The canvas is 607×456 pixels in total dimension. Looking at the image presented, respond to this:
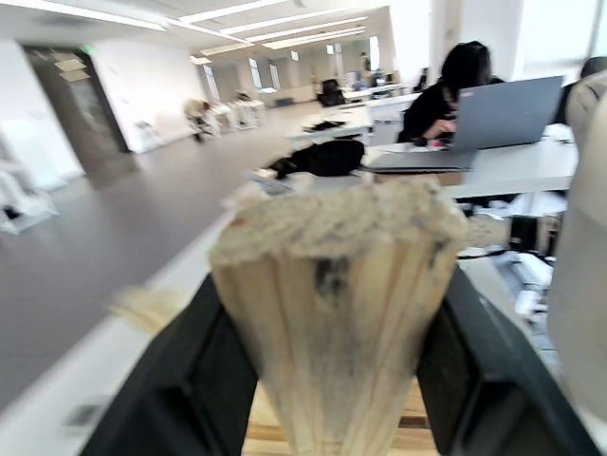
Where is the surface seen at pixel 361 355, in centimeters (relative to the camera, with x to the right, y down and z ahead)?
(1.1, 2.7, 6.8)

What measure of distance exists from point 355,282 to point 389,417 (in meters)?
0.055

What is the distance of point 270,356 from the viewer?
0.229 ft

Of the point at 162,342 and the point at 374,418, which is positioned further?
the point at 374,418

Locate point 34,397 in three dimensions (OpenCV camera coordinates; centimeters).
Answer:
(-42.6, 23.3, 42.4)

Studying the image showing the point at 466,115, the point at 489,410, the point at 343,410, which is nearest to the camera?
the point at 489,410

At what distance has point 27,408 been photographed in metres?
0.407

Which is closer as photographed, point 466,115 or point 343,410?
point 343,410

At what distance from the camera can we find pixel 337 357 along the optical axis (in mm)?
69

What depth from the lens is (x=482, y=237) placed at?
1.570 feet

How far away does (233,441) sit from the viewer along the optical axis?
65mm

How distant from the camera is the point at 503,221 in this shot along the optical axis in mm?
467

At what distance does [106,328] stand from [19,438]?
0.645 ft

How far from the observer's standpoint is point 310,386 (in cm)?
7.6

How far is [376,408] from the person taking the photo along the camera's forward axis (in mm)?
82

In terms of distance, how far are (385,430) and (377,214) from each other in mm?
74

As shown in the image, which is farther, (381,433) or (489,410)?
(381,433)

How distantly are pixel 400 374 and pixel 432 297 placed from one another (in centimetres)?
2.6

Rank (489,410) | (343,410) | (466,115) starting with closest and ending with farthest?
(489,410) → (343,410) → (466,115)

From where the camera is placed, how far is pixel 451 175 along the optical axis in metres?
0.877

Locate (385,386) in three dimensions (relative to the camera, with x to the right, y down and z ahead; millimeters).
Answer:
(18, 38, 75)
